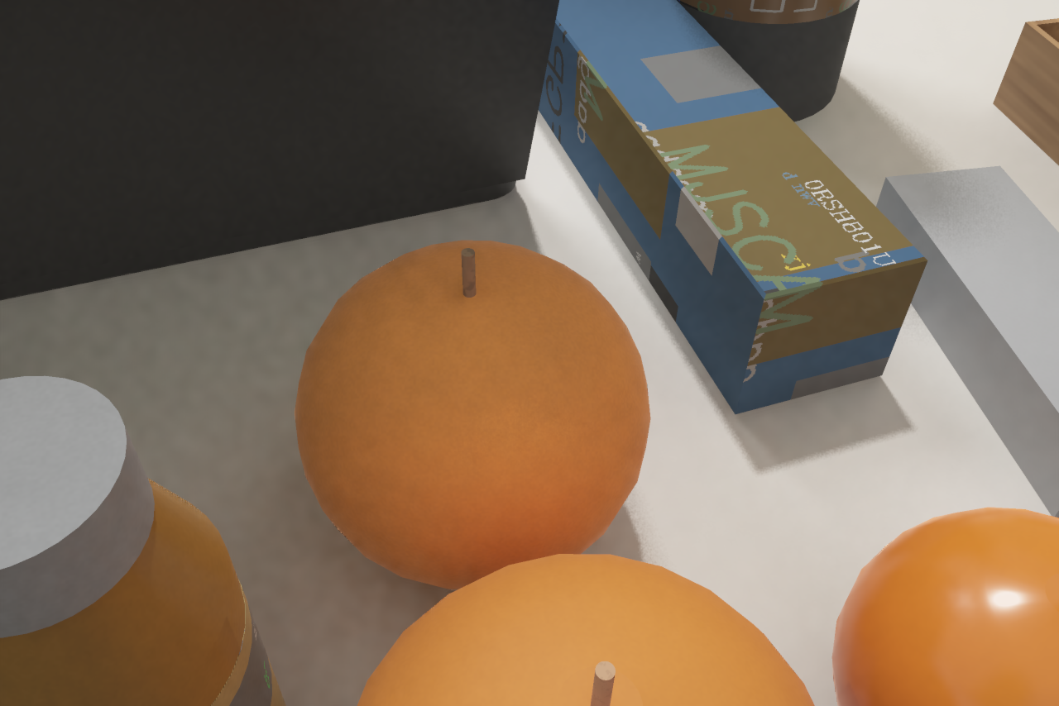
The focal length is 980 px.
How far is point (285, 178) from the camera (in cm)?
27.9
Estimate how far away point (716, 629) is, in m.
0.142
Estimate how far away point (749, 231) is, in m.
0.245
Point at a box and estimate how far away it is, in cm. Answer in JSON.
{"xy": [725, 204], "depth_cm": 25.3}
